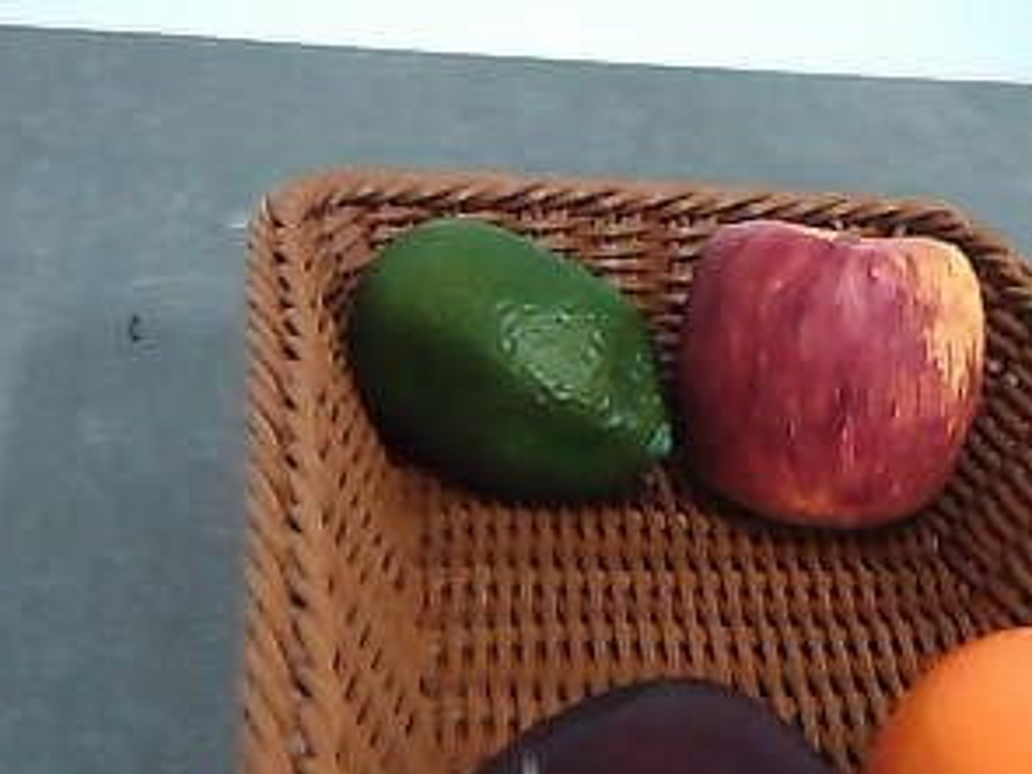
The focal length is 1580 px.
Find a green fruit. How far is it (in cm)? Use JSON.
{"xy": [505, 365], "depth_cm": 34.9}
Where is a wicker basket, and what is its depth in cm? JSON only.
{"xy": [428, 614], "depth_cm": 33.6}
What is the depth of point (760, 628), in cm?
34.5
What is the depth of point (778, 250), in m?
0.35
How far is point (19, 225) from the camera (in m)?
0.50
